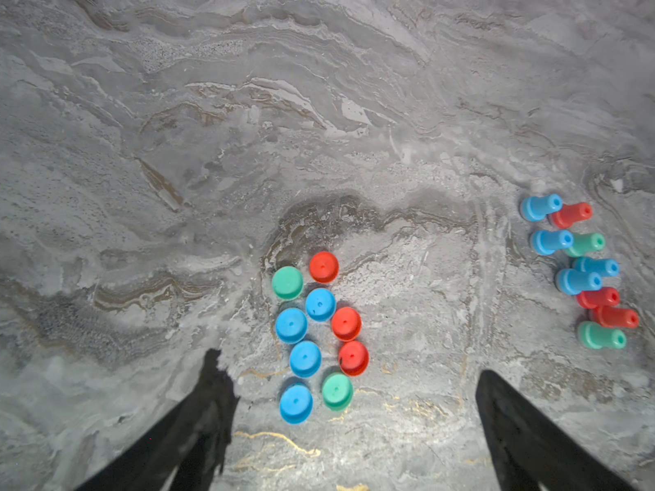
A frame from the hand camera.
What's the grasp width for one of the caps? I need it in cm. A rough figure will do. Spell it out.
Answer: Three centimetres.
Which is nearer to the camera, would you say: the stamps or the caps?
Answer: The caps.
